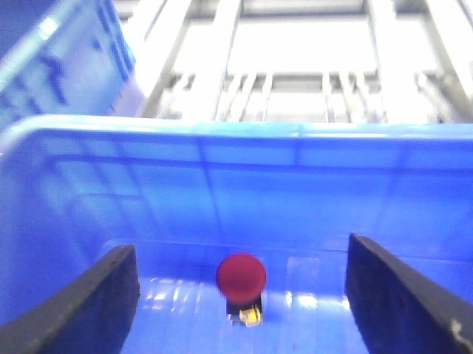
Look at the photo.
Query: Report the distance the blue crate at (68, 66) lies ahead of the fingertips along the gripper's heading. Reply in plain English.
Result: The gripper's remaining advance to be level with the blue crate at (68, 66) is 32.6 cm.
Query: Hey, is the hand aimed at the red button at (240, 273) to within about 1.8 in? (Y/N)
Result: N
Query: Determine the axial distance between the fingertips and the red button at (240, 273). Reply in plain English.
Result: Looking down the gripper's axis, the fingertips are behind the red button at (240, 273) by 13.2 cm.
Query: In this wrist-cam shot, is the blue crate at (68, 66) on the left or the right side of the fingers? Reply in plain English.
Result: Measured against the claw, the blue crate at (68, 66) lies left.
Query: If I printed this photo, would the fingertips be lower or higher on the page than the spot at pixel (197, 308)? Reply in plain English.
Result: In the photo, the fingertips appear higher than the spot at pixel (197, 308).
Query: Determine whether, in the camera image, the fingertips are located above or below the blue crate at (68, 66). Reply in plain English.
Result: In the camera image, the fingertips are below the blue crate at (68, 66).
